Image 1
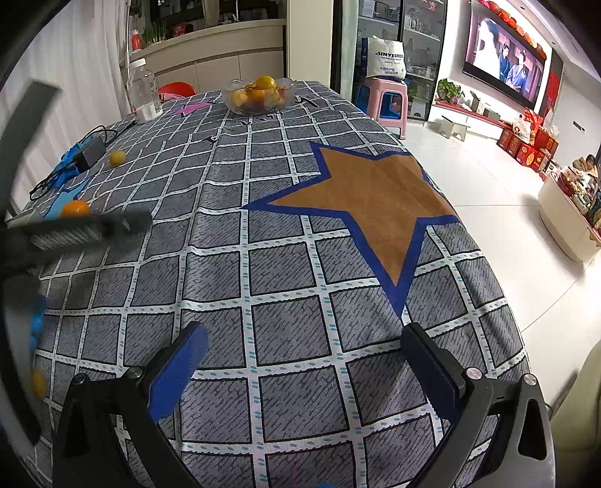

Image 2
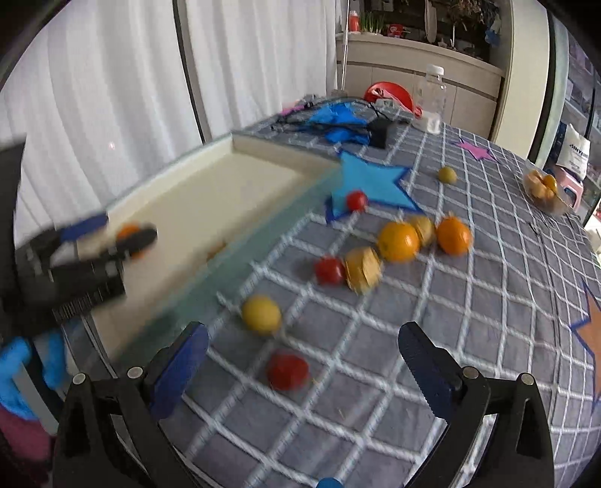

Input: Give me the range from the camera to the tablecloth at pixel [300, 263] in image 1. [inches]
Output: 5.5 in
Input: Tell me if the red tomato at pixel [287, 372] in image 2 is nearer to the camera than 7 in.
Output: yes
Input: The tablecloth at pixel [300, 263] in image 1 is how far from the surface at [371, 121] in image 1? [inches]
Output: 9.9 in
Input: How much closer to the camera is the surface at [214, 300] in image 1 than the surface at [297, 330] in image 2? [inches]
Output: 1.2 in
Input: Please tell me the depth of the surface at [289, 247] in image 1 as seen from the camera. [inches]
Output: 5.8 in
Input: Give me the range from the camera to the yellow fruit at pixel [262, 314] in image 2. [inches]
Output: 5.7 in
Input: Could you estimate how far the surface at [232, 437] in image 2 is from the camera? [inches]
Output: 4.2 in
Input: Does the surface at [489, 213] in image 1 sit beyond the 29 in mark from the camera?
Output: yes
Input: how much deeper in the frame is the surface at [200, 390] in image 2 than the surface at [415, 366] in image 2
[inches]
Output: 1.8 in
